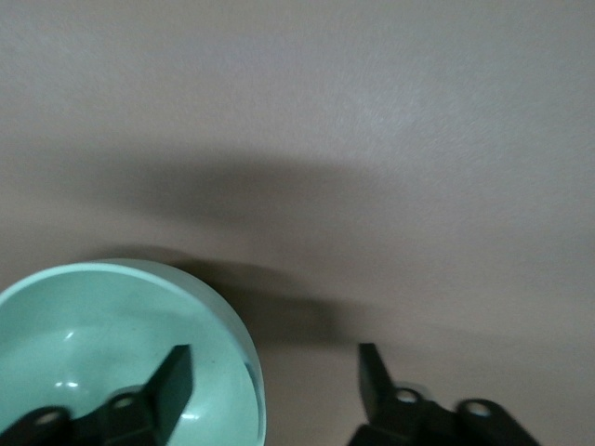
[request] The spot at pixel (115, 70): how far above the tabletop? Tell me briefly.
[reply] It's 0.0 cm up.
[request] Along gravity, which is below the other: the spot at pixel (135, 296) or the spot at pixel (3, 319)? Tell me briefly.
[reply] It's the spot at pixel (135, 296).
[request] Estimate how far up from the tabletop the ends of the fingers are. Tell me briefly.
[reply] The tips are 3.4 cm up.
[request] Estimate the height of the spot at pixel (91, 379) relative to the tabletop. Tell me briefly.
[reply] Its height is 1.9 cm.
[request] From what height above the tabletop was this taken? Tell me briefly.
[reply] It's 18.2 cm up.
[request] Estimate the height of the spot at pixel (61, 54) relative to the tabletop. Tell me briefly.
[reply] It's 0.0 cm up.
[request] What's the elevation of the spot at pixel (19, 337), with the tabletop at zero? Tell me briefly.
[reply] Its height is 3.9 cm.
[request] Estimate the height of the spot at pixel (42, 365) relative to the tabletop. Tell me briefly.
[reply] It's 2.9 cm up.
